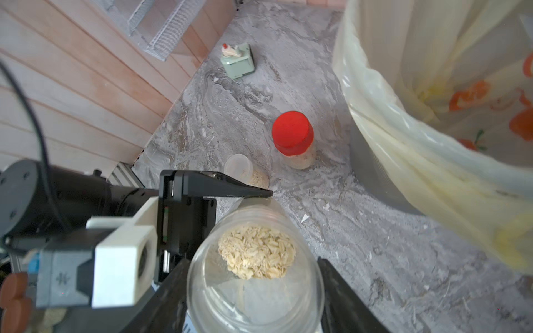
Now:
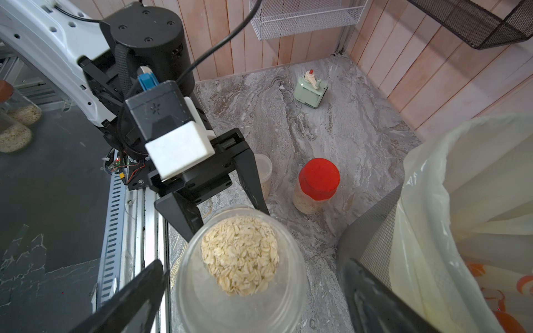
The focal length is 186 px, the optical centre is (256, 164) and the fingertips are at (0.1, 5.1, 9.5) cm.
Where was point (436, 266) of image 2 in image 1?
[413, 144]
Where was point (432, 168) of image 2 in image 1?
[350, 57]
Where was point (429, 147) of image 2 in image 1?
[341, 35]
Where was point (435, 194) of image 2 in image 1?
[367, 82]
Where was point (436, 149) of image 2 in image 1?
[344, 33]
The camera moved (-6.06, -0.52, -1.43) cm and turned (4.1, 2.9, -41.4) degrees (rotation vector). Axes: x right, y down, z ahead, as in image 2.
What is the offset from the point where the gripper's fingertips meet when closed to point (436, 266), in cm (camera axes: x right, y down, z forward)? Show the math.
In image 1: (413, 144)
Lens distortion: small
Corrected for the turn = (413, 144) rotated by (-4.1, -2.9, 41.4) degrees = (371, 260)
Shift in x = 371 - 436 = -65 px
Pixels from centre = 371 - 256 = 115 px
Depth = (focal length * move right - pixels from centre * move ahead) / shift = (186 * (-6.06) - 115 * (-1.43)) / (-65) = (-1127.16 - (-164.45)) / (-65) = -962.71 / (-65) = 14.8 cm
Right of the camera ≈ 14.4 cm
Down from the camera ≈ 7.5 cm
Offset = (right, down, depth) - fingertips = (14.4, 7.5, 14.8) - (0.1, 5.1, 9.5) = (14.3, 2.4, 5.3) cm
Between the fingers? no
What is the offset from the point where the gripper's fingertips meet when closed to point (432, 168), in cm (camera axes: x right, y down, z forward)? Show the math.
In image 1: (350, 57)
Lens distortion: small, but non-square pixels can throw off triangulation
Estimated depth ≈ 16.3 cm
Right of the camera = (x - centre x) * depth / focal length = (432 - 256) * 16.3 / 186 = 15.4 cm
Down from the camera = (y - centre y) * depth / focal length = (168 - 164) * 16.3 / 186 = 0.4 cm
Offset = (right, down, depth) - fingertips = (15.4, 0.4, 16.3) - (0.1, 5.1, 9.5) = (15.3, -4.7, 6.8) cm
Between the fingers? no
